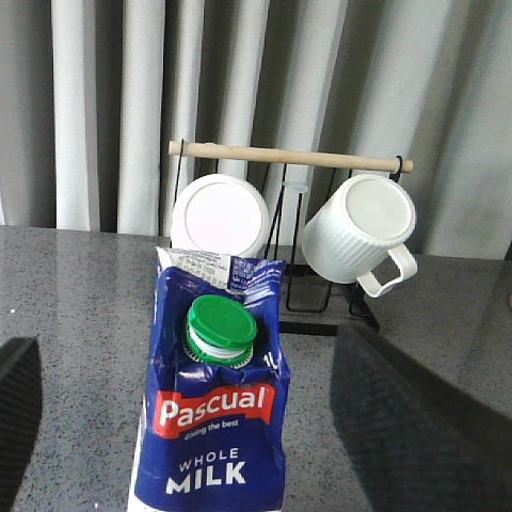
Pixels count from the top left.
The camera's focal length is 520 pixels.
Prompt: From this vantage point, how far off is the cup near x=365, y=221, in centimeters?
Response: roughly 46.5cm

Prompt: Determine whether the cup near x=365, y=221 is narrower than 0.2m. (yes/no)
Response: yes

